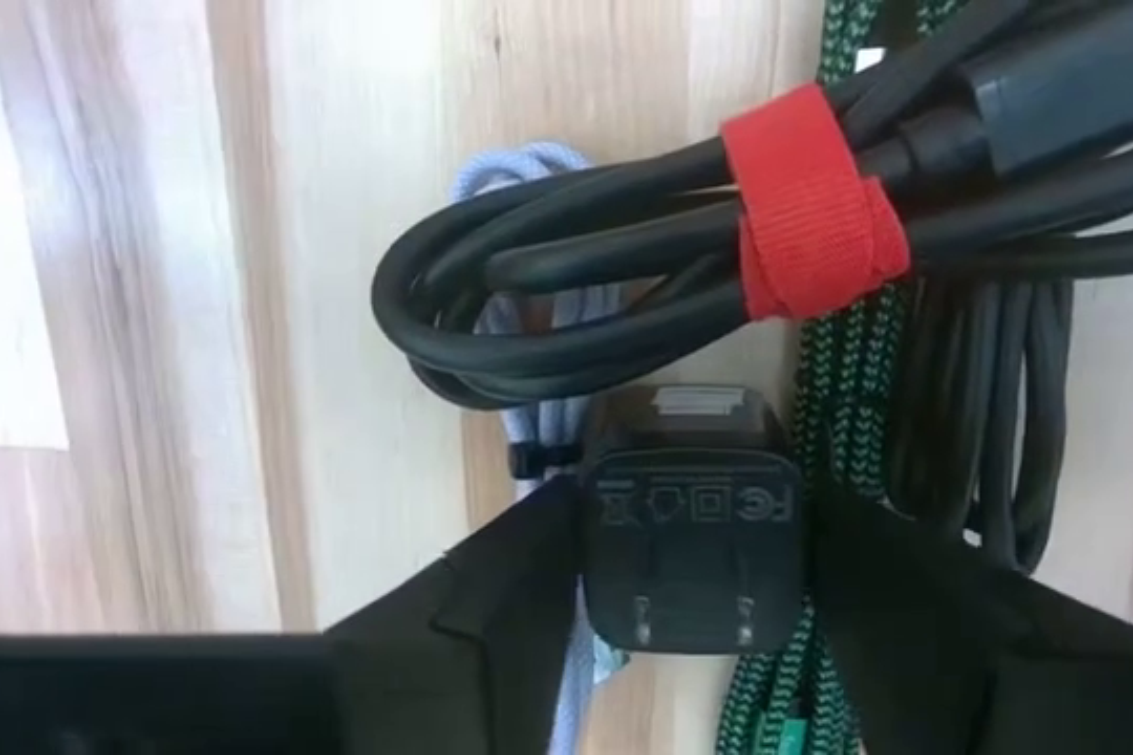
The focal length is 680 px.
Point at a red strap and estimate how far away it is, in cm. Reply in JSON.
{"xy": [815, 179], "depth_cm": 7.7}
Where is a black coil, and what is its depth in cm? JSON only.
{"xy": [647, 231], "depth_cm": 8.2}
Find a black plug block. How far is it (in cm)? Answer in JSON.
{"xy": [693, 504], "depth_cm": 9.1}
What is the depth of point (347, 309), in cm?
13.1
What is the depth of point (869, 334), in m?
0.112
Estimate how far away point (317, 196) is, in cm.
12.7
